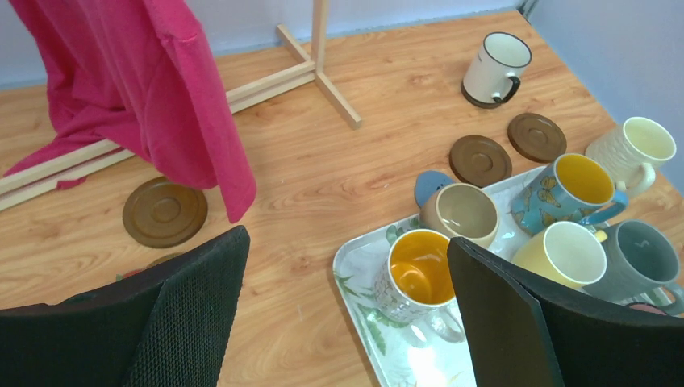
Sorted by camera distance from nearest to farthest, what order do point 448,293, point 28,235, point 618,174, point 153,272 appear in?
point 153,272, point 448,293, point 28,235, point 618,174

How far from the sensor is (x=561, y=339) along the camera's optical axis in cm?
6.9

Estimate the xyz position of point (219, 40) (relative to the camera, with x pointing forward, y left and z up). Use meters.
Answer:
(0.637, 0.237, 0.288)

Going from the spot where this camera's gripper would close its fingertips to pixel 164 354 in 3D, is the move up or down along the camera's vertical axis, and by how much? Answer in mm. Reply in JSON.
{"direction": "down", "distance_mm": 20}

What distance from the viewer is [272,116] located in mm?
600

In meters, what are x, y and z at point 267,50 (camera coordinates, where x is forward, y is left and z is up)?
(0.675, 0.157, 0.286)

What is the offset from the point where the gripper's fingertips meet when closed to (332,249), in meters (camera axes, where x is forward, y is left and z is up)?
(0.353, 0.022, -0.057)

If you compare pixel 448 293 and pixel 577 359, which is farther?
pixel 448 293

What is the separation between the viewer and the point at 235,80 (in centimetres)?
63.0

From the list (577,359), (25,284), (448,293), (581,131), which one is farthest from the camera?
(581,131)

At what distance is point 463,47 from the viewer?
0.752 meters

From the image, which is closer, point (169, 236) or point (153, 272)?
point (153, 272)

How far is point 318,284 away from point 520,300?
41.2cm

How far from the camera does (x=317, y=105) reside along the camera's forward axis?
0.625m

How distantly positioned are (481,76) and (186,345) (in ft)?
2.147

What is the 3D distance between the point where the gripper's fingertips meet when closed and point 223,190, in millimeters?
198

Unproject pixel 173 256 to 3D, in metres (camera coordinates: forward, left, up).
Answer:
(0.460, 0.233, -0.079)

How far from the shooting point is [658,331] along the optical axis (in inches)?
1.88

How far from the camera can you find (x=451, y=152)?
603 mm

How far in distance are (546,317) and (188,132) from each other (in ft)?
0.937

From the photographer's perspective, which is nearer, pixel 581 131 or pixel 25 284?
pixel 25 284

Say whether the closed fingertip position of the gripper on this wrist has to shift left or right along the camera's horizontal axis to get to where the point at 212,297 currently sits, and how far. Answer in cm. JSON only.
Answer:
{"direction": "left", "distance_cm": 4.3}

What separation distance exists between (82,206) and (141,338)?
0.526 metres

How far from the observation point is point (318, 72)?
625mm

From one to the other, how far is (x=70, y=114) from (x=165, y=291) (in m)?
0.598

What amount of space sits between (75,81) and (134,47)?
39.8 cm

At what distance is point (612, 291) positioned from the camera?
1.581 feet
